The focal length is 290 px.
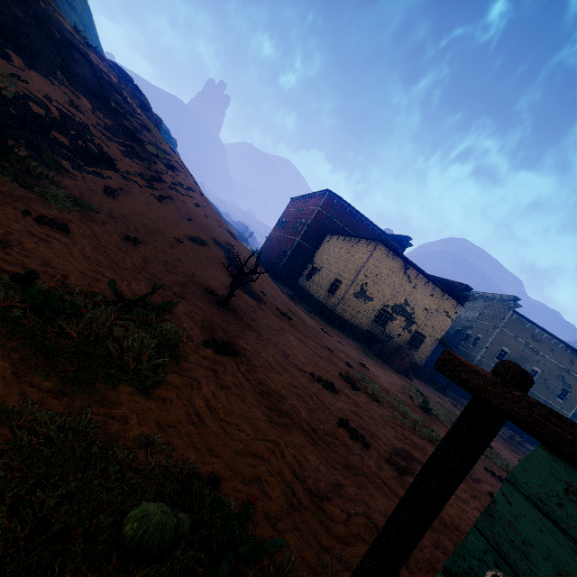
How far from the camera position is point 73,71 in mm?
15141

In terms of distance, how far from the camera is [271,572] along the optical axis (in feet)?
7.29

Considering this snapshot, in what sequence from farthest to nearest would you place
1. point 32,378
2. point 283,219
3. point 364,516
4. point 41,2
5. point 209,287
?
point 283,219
point 41,2
point 209,287
point 364,516
point 32,378

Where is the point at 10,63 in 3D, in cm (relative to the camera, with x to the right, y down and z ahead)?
(-1126, -911, 1168)

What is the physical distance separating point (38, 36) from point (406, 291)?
84.8 ft

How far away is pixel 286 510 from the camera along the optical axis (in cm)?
293

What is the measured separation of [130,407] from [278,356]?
4552mm

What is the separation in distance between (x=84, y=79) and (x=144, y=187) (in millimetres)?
7624

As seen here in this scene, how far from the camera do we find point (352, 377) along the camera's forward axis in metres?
9.79

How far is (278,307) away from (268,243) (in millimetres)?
31397

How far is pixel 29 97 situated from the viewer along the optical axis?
10.7 metres

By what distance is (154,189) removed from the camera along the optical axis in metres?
14.9

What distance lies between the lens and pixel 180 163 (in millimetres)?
20641

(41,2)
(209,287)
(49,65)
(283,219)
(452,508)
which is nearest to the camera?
(452,508)

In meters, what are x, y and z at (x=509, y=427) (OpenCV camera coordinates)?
(25.13, 15.81, 32.75)

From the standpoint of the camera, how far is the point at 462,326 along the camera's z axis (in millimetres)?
38406

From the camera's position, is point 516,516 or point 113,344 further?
point 113,344

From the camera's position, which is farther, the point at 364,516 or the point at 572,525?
the point at 364,516

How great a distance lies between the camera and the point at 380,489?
434 cm

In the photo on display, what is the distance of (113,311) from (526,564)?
499cm

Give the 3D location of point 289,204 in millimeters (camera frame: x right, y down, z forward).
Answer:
(211, -13158, 45031)

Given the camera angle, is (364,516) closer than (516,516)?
No

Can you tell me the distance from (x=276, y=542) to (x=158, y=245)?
1008cm
